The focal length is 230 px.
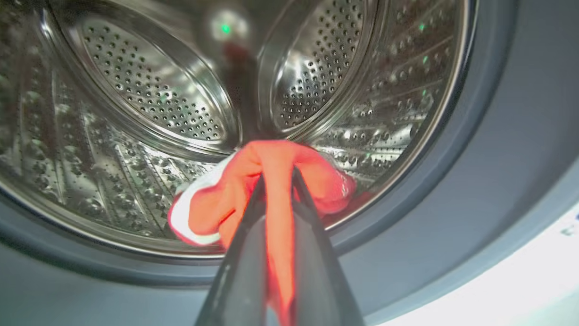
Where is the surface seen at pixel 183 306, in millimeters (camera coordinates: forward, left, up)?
(193, 90, -122)

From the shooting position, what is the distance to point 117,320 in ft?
0.520

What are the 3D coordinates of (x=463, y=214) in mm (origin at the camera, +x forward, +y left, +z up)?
(153, -115, -34)

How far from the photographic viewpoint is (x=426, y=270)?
166 mm

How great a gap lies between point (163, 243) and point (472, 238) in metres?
0.262

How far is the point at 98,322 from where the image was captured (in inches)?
5.86

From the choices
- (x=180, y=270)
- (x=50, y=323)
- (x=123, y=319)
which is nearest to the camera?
(x=50, y=323)

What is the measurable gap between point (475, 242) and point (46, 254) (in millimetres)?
282

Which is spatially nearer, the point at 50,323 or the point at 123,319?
the point at 50,323

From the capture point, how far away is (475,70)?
13.8 cm

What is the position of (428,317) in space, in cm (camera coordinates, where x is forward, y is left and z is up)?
(18.8, -11.4, -12.6)

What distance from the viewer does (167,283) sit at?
8.13 inches

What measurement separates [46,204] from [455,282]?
0.297m

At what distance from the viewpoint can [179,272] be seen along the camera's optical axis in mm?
220

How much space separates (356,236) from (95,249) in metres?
0.229

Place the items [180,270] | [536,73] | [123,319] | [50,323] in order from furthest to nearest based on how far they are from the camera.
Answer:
1. [180,270]
2. [123,319]
3. [50,323]
4. [536,73]

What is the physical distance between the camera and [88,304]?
0.153 m

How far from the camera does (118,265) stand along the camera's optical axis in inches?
7.50

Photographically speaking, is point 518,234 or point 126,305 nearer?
point 518,234

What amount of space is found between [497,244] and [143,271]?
0.265m

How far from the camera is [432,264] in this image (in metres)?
0.165

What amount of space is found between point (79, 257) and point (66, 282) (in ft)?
0.076
